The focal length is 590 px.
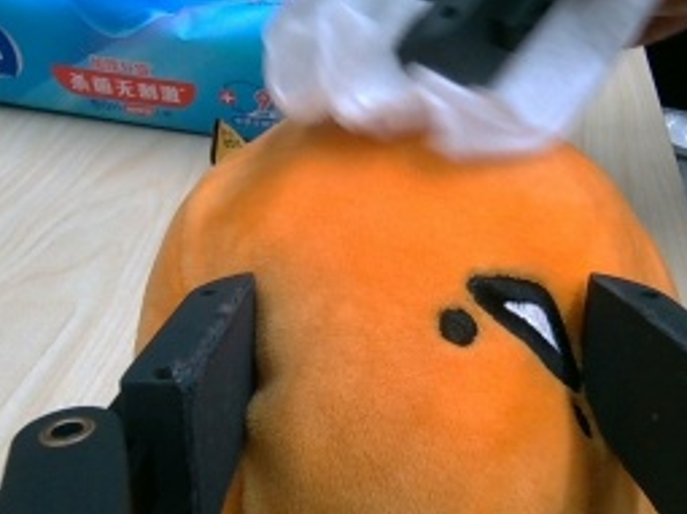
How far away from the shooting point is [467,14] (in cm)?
11.0

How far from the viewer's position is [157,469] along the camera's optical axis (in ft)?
0.223

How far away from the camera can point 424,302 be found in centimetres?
9.2

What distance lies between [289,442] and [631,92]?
0.342 m

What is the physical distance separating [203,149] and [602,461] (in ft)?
0.738

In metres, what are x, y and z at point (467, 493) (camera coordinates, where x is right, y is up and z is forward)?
(0.016, -0.031, 0.074)

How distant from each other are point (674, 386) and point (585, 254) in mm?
30

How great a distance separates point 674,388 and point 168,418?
6.2 cm

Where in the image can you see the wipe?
(365, 76)

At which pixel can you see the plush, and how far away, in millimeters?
(391,399), 79 millimeters

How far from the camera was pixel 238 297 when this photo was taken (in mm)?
85

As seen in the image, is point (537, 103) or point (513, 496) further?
point (537, 103)

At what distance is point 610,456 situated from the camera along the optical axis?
8.5 centimetres

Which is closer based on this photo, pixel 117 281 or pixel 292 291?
pixel 292 291

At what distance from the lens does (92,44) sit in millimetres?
244

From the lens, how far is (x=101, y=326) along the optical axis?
0.196m

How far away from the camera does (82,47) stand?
24.5 cm

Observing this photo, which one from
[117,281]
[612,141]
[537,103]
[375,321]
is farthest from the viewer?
[612,141]

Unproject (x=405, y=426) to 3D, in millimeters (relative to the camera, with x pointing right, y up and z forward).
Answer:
(8, -23, 77)
